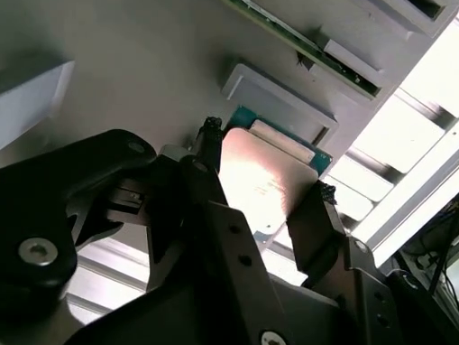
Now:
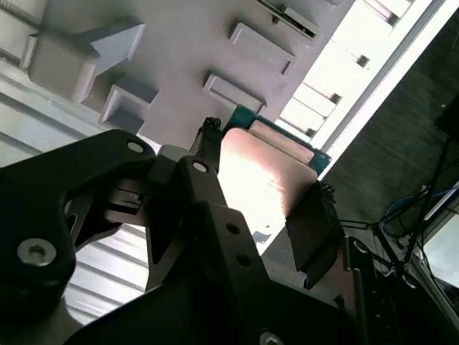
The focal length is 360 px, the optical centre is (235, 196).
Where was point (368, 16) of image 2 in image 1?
out of view
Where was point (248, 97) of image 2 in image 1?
hidden
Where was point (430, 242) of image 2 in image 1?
[455, 265]
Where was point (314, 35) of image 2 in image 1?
[374, 90]
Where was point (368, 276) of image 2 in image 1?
on the gripper
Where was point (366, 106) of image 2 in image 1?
[442, 188]
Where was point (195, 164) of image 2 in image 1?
on the gripper
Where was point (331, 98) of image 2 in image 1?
[386, 175]
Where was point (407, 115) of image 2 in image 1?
hidden
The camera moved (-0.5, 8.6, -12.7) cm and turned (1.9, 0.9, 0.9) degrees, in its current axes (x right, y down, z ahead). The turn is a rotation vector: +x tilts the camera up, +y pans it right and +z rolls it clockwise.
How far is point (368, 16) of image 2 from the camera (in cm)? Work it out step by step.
Match in image 1: out of view, so can't triangulate
Estimated depth ~ 30.2 cm
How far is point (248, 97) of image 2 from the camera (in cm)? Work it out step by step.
Match in image 1: hidden, so can't triangulate
Estimated depth ~ 32.2 cm
